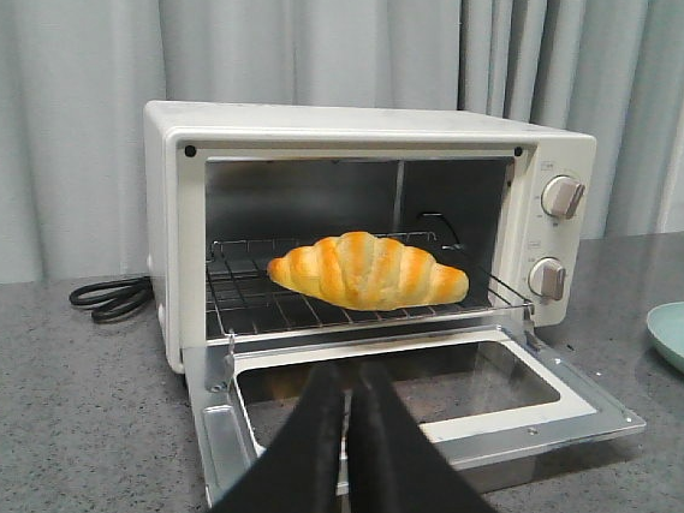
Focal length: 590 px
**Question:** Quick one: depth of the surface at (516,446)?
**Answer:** about 370 mm

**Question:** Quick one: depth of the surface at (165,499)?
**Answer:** about 364 mm

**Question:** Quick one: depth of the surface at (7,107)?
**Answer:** about 618 mm

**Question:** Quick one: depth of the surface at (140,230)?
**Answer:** about 685 mm

